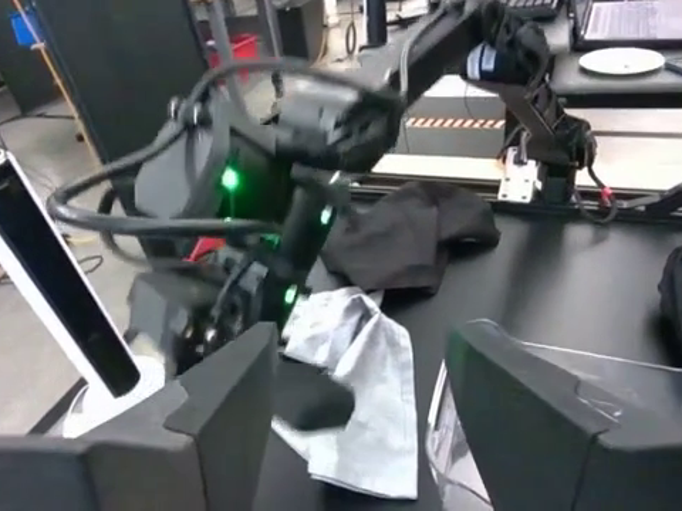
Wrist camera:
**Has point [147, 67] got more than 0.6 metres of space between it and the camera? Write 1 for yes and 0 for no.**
1

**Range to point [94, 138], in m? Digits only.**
1.524

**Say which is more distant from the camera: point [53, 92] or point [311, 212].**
point [53, 92]

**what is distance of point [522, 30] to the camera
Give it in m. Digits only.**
0.430

